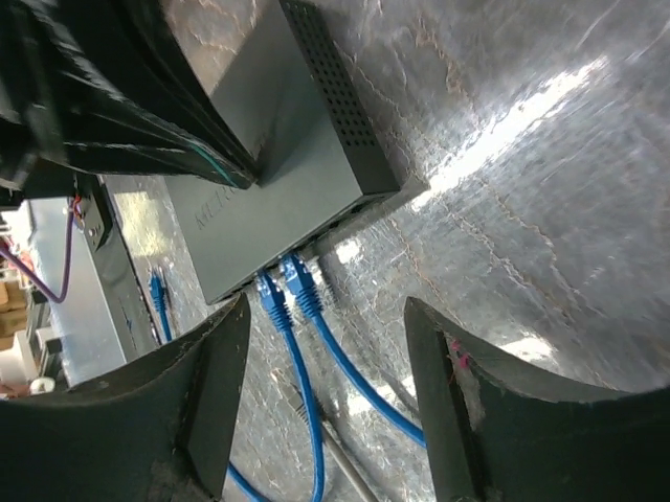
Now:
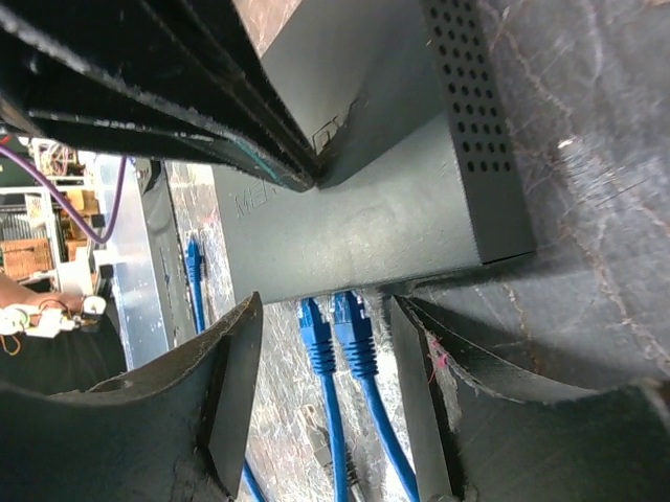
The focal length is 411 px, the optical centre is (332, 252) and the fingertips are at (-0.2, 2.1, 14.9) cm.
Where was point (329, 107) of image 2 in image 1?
[257, 130]
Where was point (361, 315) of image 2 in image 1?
[304, 271]
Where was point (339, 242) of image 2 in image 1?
[279, 215]
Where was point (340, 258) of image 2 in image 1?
[282, 226]
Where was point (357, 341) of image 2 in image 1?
[304, 288]
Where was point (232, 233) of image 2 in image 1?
[197, 242]
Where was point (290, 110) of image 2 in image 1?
[232, 130]
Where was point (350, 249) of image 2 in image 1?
[287, 217]
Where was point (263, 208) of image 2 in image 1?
[219, 214]
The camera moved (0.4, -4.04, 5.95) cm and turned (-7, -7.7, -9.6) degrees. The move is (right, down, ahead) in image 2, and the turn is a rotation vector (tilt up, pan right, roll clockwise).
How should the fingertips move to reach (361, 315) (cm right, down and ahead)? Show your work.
Same point in image 1: (304, 271)
Lens distortion: small
Without the rotation = (304, 271) rotated by (7, 7.7, 9.6) degrees = (361, 221)
Parallax in y = 221 - 315 = -94 px
Pixels from centre = 221 - 252 = -31 px
Depth = (focal length * move down - pixels from centre * move ahead) / parallax = (411 * (-4.04) - (-31) * 5.95) / (-94) = (-1660.44 - (-184.45)) / (-94) = -1475.99 / (-94) = 15.7 cm
Right of the camera = (x - centre x) * depth / focal length = (361 - 332) * 15.7 / 411 = 1.1 cm
Down from the camera = (y - centre y) * depth / focal length = (315 - 252) * 15.7 / 411 = 2.4 cm
Offset = (right, down, depth) - fingertips = (1.1, 2.4, 15.7) - (-0.2, 2.1, 14.9) = (1.3, 0.3, 0.8) cm
Would closing now pinch that exact spot? yes
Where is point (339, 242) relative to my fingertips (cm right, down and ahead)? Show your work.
Same point in image 1: (279, 215)
Lens distortion: small
Without the rotation = (279, 215) rotated by (7, 7.7, 9.6) degrees = (345, 160)
Parallax in y = 160 - 242 = -82 px
Pixels from centre = 160 - 252 = -92 px
Depth = (focal length * move down - pixels from centre * move ahead) / parallax = (411 * (-4.04) - (-92) * 5.95) / (-82) = (-1660.44 - (-547.4)) / (-82) = -1113.04 / (-82) = 13.6 cm
Right of the camera = (x - centre x) * depth / focal length = (339 - 332) * 13.6 / 411 = 0.2 cm
Down from the camera = (y - centre y) * depth / focal length = (242 - 252) * 13.6 / 411 = -0.3 cm
Offset = (right, down, depth) - fingertips = (0.2, -0.3, 13.6) - (-0.2, 2.1, 14.9) = (0.4, -2.4, -1.3) cm
Would closing now pinch that exact spot? no
